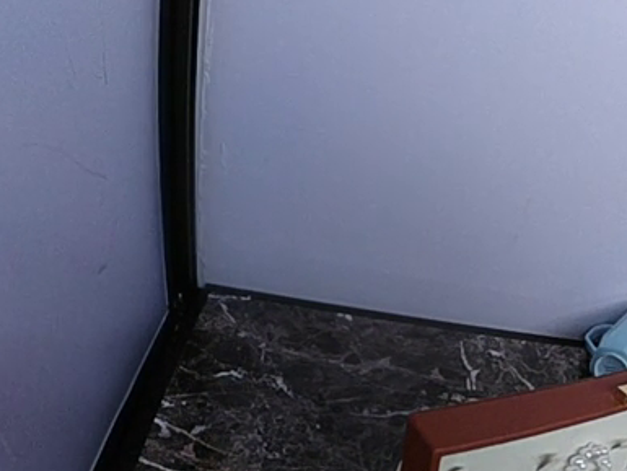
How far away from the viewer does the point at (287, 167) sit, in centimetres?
Roughly 56 centimetres.

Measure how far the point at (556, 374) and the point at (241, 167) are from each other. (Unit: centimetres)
approx 40 centimetres

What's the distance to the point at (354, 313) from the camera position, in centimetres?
Roughly 60 centimetres.

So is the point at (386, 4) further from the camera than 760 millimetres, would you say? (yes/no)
No

